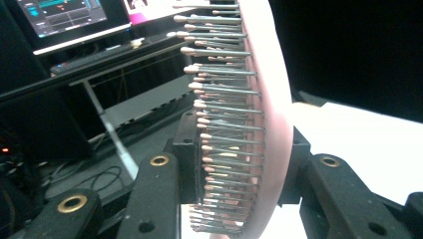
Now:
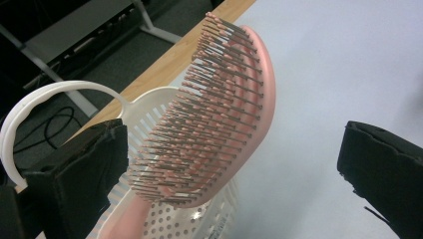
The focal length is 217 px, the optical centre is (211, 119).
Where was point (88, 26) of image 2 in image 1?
[153, 103]
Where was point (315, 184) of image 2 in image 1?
out of view
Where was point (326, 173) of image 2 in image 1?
out of view
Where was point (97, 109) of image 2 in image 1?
hidden
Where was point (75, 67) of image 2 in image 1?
[131, 132]
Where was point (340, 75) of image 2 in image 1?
[388, 195]
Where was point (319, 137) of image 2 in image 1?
out of view
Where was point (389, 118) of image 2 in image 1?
out of view
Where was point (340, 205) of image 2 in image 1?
out of view
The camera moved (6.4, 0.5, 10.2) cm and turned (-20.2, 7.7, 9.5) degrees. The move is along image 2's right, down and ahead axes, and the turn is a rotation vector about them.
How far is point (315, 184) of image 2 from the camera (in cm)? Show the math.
Same point in image 1: out of view, so can't triangulate
Depth by eye ≈ 20.9 cm
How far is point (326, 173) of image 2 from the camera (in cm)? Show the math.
Same point in image 1: out of view, so can't triangulate
Depth by eye ≈ 21.3 cm
